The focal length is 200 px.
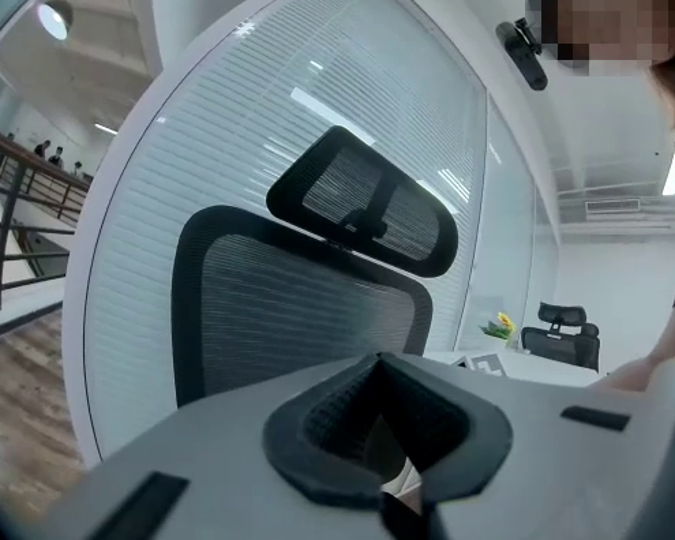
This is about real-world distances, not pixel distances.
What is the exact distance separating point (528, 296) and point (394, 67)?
1.839 meters

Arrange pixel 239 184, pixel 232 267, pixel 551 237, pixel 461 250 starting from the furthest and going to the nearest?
pixel 551 237 → pixel 461 250 → pixel 239 184 → pixel 232 267

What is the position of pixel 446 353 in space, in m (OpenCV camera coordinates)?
(0.392, 0.324, 0.674)

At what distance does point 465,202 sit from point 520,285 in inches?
37.64

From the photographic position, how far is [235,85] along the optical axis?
0.331 metres

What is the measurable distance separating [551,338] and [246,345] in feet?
5.324

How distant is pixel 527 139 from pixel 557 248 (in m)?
2.093

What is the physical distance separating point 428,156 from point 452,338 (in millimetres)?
713

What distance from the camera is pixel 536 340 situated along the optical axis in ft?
3.192

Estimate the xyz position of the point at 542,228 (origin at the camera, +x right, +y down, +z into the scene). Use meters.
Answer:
(2.094, -0.390, 1.457)

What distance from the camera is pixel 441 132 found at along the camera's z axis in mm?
630

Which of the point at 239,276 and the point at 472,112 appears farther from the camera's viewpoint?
the point at 472,112

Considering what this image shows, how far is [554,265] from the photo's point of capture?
2.001 meters

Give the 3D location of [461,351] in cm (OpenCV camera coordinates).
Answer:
(50.7, 35.8, 74.6)

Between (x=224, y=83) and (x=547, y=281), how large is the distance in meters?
3.168

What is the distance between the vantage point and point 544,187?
5.079ft

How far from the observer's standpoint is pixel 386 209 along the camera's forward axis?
13.96 inches

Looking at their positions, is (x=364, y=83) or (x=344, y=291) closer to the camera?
(x=344, y=291)

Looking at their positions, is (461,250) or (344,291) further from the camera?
(461,250)

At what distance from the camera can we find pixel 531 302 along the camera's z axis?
1.310 m

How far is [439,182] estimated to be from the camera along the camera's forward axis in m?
0.636

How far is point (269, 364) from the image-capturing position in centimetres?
31.8

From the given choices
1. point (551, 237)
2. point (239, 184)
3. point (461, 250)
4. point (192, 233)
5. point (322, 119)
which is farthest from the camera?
point (551, 237)
